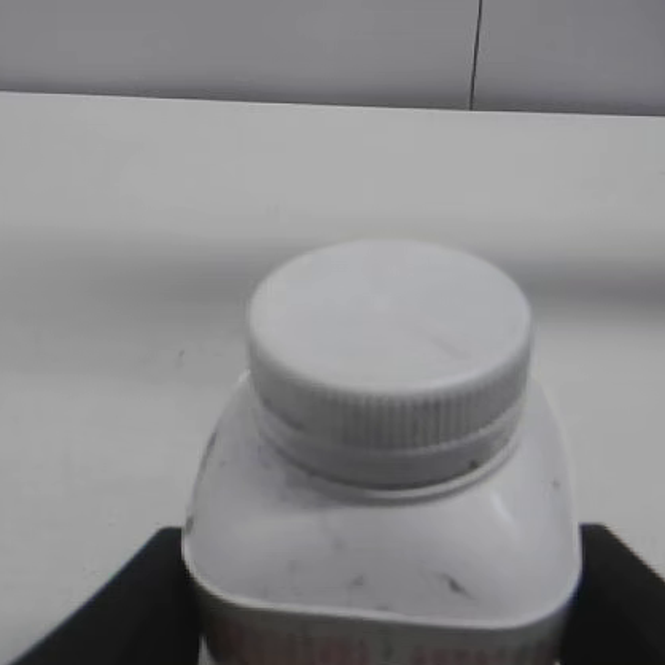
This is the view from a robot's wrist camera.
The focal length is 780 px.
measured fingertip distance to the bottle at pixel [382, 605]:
1 in
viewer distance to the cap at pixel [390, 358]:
4 in
